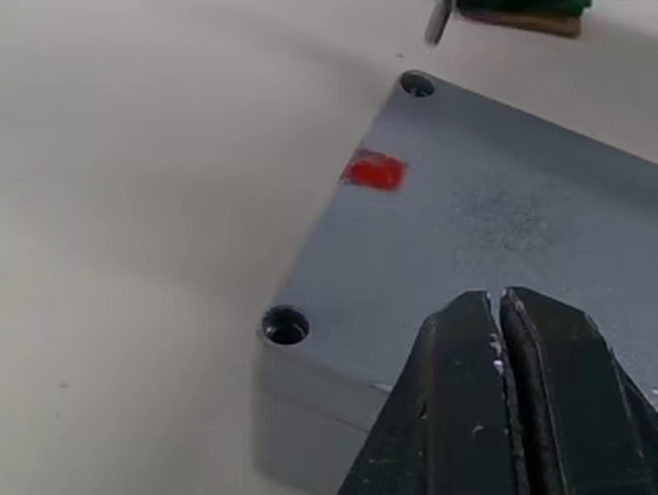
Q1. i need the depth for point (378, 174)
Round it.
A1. I'd say 0.17 m.

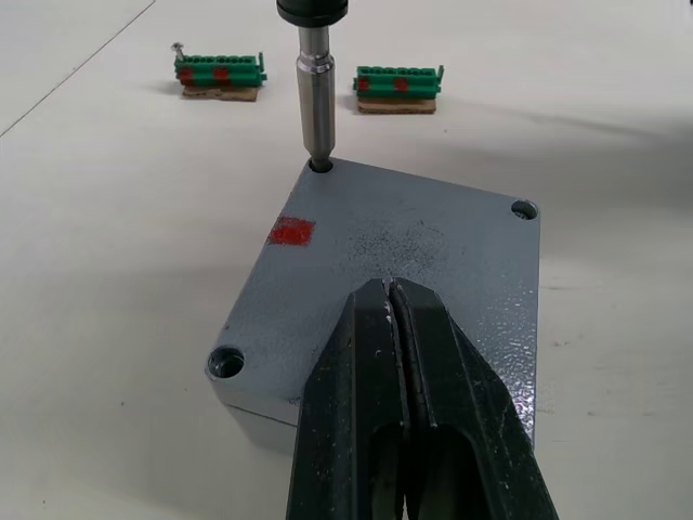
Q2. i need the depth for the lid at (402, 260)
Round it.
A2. I'd say 0.11 m.

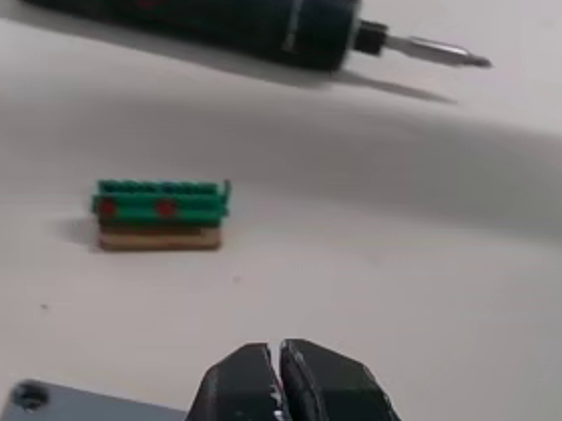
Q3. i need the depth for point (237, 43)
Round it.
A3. I'd say 0.40 m.

